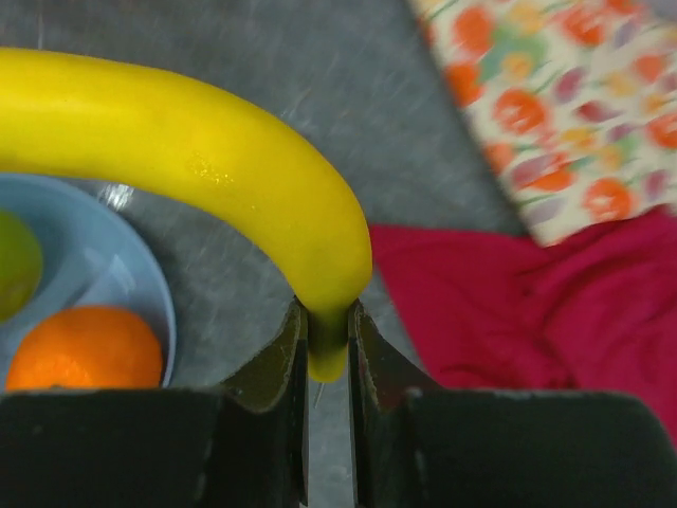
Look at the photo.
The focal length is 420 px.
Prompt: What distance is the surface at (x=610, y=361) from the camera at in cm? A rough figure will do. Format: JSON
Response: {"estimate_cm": 31}

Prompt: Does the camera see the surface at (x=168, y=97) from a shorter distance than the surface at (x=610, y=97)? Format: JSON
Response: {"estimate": true}

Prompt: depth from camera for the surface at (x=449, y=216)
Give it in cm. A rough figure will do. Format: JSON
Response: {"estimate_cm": 32}

